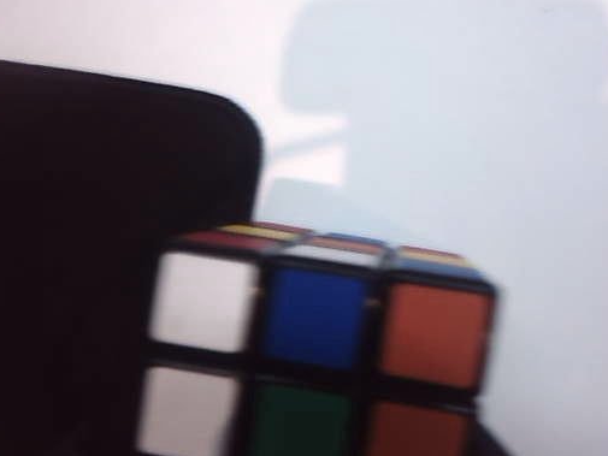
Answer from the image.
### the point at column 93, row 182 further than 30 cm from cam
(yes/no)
no

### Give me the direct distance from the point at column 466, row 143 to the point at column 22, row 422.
14.5 cm

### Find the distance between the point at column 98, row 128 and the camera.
15.2 cm

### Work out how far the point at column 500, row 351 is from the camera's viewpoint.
14.1 cm

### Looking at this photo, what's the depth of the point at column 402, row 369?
8.7 cm

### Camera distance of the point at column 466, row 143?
13.9 cm

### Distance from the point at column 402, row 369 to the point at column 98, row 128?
10.8 cm

